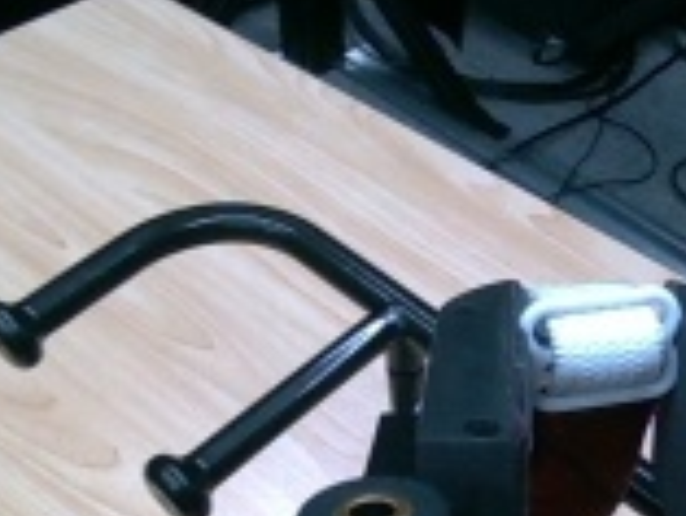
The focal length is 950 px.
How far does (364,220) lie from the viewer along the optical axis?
47.7cm

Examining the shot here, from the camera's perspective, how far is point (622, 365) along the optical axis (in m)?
0.096

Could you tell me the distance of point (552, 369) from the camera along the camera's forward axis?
0.097 meters

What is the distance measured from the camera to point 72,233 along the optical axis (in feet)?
1.574

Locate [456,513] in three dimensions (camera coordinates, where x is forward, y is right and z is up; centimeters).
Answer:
(7.5, 0.9, -2.1)

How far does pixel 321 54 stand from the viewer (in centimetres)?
163.1

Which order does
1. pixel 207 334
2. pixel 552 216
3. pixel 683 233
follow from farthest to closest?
pixel 683 233, pixel 552 216, pixel 207 334

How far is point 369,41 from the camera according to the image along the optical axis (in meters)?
1.651

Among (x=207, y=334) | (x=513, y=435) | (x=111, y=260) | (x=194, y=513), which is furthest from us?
(x=207, y=334)

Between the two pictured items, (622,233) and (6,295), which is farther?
(622,233)

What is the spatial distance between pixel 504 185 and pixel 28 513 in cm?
26.8

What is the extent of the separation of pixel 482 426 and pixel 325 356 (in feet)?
0.293

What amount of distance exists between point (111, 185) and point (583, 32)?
1265mm

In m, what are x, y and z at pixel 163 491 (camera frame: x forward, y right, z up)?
(0.150, -0.027, -0.036)

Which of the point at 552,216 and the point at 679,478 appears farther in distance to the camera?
the point at 552,216

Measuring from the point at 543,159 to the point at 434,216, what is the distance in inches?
42.78

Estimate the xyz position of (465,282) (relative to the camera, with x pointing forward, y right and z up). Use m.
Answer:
(0.442, 0.058, -0.011)

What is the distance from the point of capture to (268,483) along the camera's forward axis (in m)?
0.369

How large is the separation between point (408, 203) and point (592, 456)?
37.6 cm

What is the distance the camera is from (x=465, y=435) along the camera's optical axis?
7.5 centimetres

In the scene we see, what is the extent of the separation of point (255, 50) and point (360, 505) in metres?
0.541

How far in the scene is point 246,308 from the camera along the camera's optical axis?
1.432ft

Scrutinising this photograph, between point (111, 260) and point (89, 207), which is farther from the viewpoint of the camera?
point (89, 207)
